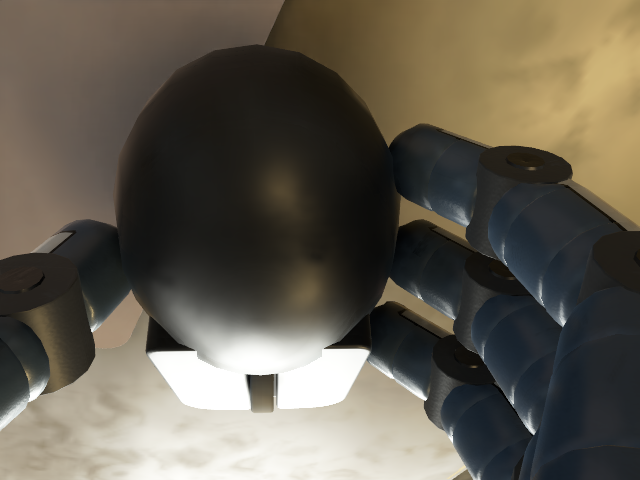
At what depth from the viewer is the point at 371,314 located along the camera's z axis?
143 mm

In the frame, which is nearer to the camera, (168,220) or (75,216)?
(168,220)

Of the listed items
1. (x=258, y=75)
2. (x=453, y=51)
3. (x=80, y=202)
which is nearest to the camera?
(x=258, y=75)

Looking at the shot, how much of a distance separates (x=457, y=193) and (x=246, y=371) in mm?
62

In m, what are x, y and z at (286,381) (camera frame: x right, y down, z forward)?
(-0.008, 0.036, 0.149)

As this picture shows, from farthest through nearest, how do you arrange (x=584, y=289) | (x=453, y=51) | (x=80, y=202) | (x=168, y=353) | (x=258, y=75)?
1. (x=80, y=202)
2. (x=453, y=51)
3. (x=168, y=353)
4. (x=258, y=75)
5. (x=584, y=289)

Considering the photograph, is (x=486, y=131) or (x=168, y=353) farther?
(x=486, y=131)

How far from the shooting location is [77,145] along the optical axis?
17.2 cm

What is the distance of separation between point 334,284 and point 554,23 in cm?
9.8

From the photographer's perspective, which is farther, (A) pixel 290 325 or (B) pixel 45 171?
(B) pixel 45 171

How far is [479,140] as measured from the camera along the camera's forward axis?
0.182 metres

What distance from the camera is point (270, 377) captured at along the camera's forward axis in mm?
144

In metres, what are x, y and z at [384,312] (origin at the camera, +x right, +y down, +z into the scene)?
(0.015, 0.017, 0.142)

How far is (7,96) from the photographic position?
160 mm

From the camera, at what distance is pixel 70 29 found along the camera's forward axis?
14.7cm

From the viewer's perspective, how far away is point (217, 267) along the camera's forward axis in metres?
0.104

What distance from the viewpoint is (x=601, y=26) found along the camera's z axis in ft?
0.515

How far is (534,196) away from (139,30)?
4.17 inches

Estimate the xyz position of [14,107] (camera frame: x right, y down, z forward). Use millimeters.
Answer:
(-84, -36, 162)

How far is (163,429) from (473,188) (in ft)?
0.829

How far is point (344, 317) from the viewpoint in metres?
0.121

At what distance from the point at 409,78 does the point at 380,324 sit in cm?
7.1

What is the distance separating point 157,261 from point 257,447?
0.247m
